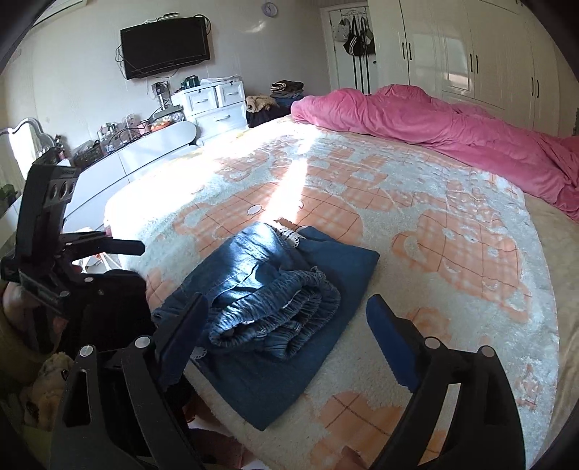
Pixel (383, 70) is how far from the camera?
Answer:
about 1.903 m
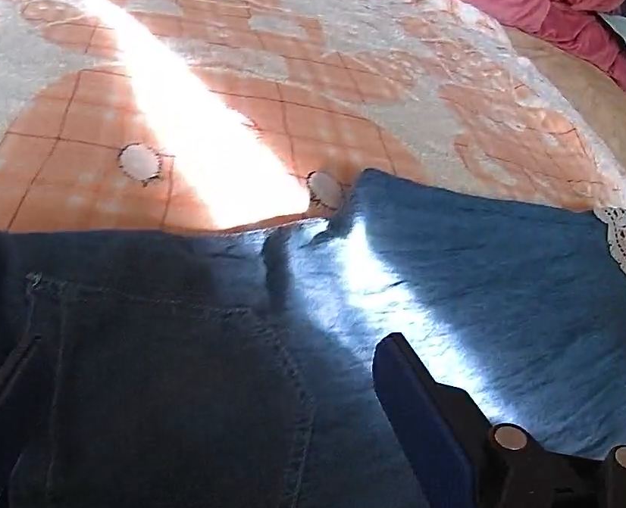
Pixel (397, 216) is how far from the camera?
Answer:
about 0.272 m
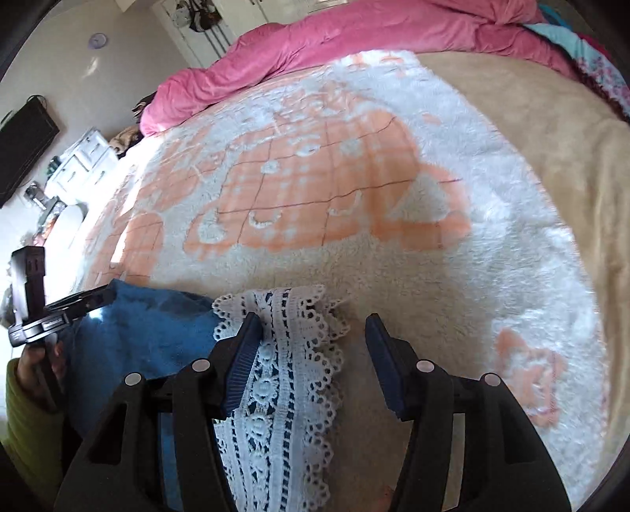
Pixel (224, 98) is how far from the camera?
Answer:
about 0.586 m
